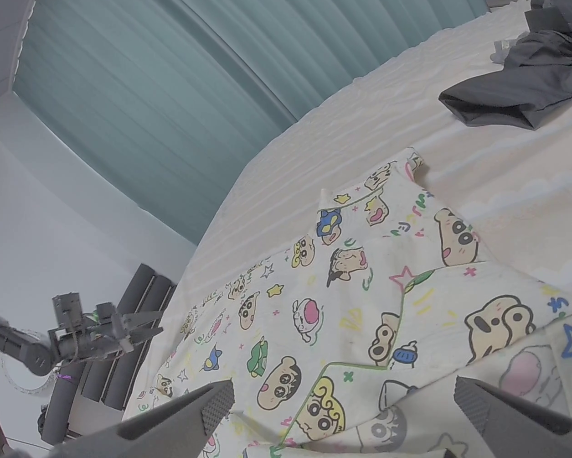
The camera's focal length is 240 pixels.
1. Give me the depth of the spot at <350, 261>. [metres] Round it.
0.21 m
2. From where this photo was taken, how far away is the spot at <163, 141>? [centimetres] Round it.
173 cm
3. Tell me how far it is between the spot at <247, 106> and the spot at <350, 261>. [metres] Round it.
1.49 m
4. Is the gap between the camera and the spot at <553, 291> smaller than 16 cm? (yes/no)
Yes
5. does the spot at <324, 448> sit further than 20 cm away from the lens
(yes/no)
No
